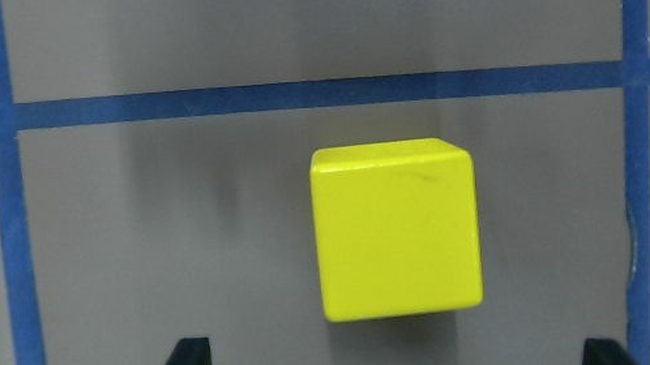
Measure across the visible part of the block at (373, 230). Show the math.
True size ≈ 4.9 cm
Endpoints: (316, 236), (476, 220)
Size in pixels = √((476 - 316)² + (236 - 220)²) = 161 px
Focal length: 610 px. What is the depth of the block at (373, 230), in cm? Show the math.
Distance = focal length · true size / size in pixels = 610 · 4.9 / 161 = 18.6 cm
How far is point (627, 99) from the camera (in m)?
0.23
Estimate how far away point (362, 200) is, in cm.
18.6
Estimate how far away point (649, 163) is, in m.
0.24
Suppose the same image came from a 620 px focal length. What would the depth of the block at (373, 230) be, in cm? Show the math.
Distance = focal length · true size / size in pixels = 620 · 4.9 / 161 = 18.9 cm
